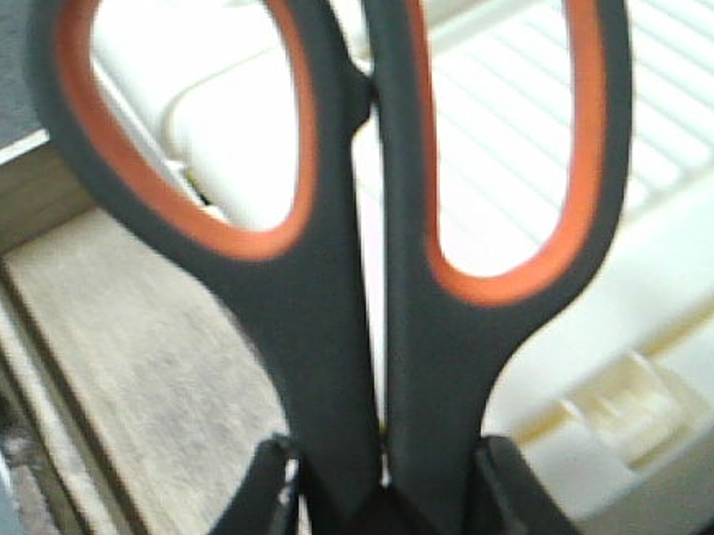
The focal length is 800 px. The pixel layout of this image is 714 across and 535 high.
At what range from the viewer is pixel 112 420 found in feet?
1.156

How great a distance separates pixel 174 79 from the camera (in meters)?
0.273

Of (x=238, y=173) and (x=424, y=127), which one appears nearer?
(x=424, y=127)

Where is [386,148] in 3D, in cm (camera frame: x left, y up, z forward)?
(-0.4, 1.7, 11.2)

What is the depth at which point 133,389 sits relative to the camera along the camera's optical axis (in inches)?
14.22

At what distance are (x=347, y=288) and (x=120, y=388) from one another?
275 millimetres

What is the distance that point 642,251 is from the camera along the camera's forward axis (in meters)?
0.193

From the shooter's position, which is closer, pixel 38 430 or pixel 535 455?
pixel 535 455

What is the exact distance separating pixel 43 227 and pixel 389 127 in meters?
0.351

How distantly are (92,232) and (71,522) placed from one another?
0.186 meters

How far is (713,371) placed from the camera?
0.175 meters

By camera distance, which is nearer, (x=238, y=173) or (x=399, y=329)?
(x=399, y=329)

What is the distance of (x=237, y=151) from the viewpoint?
0.785ft

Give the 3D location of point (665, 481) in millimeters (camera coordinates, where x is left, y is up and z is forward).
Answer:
(-67, -47, 174)

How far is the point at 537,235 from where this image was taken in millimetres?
203

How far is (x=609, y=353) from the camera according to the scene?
177mm

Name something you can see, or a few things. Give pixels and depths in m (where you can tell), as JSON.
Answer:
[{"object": "scissors", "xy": [335, 315], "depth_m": 0.114}, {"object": "open drawer", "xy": [112, 337]}]

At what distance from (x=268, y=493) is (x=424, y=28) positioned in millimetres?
63
